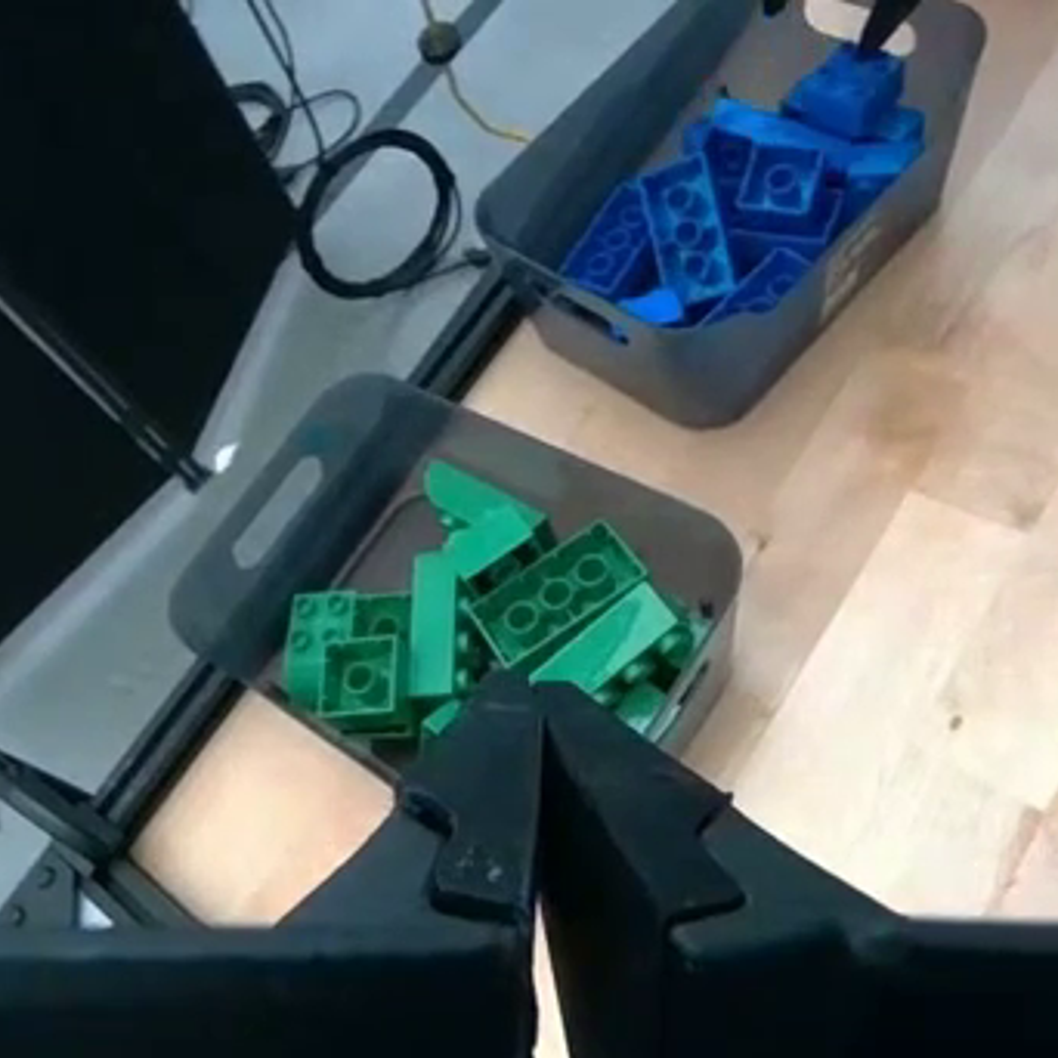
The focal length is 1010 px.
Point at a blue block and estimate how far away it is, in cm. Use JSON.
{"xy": [846, 94], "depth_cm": 44.5}
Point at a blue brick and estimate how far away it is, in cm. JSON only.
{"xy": [610, 261], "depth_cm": 47.8}
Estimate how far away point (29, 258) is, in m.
1.34
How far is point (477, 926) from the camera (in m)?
0.06
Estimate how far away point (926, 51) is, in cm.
43.2
